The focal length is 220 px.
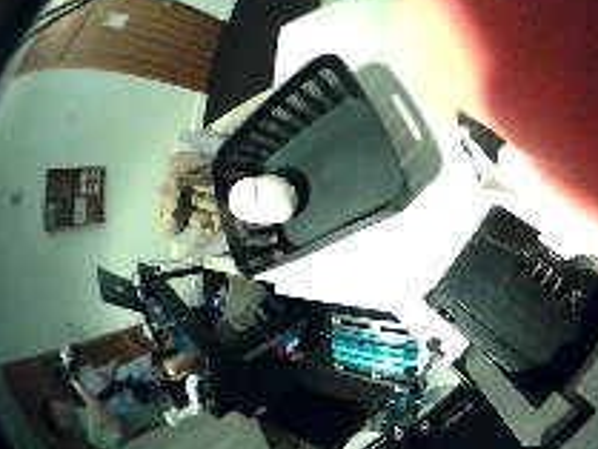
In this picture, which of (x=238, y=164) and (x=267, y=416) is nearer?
(x=238, y=164)

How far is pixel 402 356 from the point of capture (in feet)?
1.273

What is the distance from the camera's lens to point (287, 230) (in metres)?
0.523

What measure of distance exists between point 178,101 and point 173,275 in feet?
6.957

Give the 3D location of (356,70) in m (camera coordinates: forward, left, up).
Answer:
(0.409, -0.105, 0.344)

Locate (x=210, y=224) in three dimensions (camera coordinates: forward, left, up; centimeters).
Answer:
(102.3, 42.3, 0.6)

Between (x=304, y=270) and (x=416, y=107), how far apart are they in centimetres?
41.5

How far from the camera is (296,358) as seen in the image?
3.696ft

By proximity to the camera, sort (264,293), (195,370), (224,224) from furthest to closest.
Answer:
(264,293), (195,370), (224,224)

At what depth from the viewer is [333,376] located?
130.0 cm

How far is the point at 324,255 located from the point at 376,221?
0.689ft

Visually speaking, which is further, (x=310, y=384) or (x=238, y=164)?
(x=310, y=384)

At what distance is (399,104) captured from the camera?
35.3 cm

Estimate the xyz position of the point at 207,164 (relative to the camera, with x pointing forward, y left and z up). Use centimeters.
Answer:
(103.7, 45.2, 29.3)

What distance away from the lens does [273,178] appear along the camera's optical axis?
44.4 cm

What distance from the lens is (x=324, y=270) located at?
0.462 meters

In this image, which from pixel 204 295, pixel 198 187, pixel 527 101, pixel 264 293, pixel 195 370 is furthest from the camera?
pixel 204 295

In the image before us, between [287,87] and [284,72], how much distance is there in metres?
0.252

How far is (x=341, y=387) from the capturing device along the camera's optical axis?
1259 millimetres

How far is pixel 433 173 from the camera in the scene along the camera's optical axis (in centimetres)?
31.7

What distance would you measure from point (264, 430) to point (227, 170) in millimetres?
1648

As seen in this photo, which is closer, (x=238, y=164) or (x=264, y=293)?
(x=238, y=164)

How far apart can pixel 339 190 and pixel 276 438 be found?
1.645m
